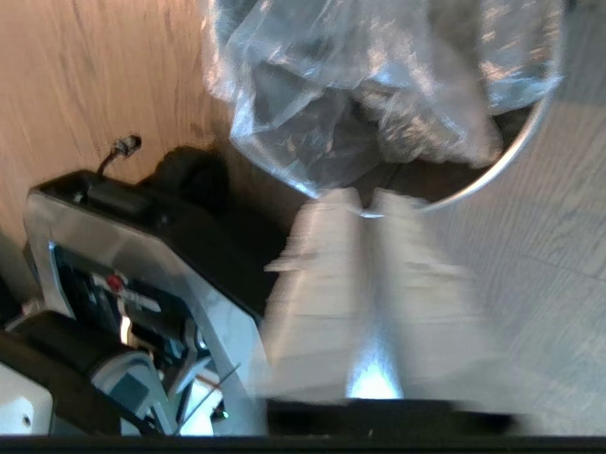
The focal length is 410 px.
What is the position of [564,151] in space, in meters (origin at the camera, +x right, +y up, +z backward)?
(0.326, 0.094, -0.490)

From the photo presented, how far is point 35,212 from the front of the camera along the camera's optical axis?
1.989 feet

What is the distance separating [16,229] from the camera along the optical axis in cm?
127.1

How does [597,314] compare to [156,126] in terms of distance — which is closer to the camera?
[597,314]

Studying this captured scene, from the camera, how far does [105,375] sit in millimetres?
516

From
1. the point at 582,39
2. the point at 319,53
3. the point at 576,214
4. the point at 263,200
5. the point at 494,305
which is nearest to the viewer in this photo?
the point at 319,53

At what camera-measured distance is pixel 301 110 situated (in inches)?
10.50

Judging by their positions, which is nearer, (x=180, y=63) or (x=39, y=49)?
(x=180, y=63)

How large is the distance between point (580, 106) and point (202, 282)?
19.53 inches

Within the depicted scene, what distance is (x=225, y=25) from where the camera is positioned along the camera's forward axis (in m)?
0.263

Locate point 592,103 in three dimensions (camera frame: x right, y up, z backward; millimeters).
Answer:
(336, 144, -453)

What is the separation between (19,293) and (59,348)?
1.223m

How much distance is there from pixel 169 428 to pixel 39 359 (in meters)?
0.248

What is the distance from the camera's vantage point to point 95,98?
2.638 feet

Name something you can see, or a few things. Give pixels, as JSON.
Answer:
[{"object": "trash bag", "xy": [365, 95]}]

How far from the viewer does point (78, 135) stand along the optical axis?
89.1cm

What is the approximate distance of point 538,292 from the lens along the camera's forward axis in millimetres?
603

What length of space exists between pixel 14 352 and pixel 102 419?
156mm
